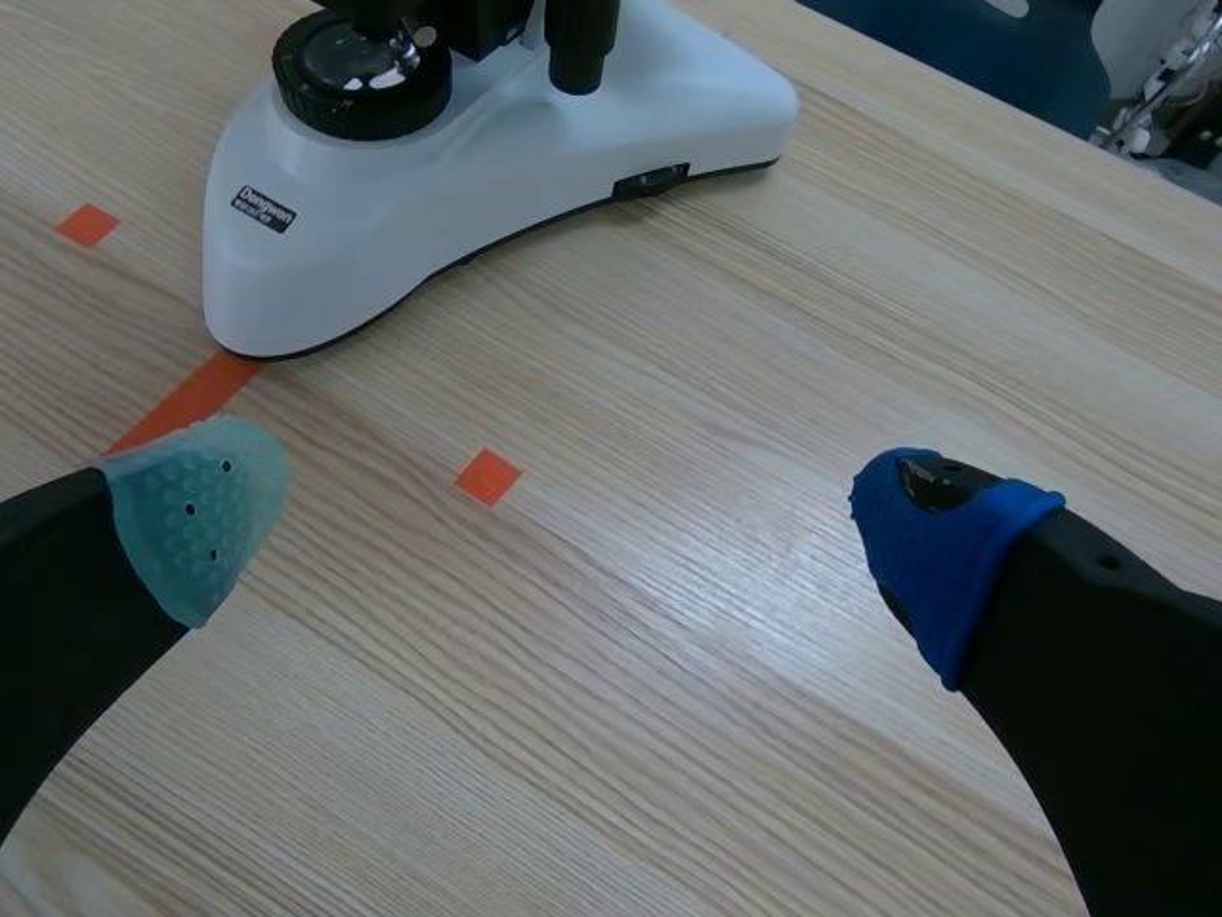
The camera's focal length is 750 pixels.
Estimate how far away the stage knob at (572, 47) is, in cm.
28.3
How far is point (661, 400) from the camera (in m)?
0.326
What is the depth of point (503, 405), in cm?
31.4
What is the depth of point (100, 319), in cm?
30.5
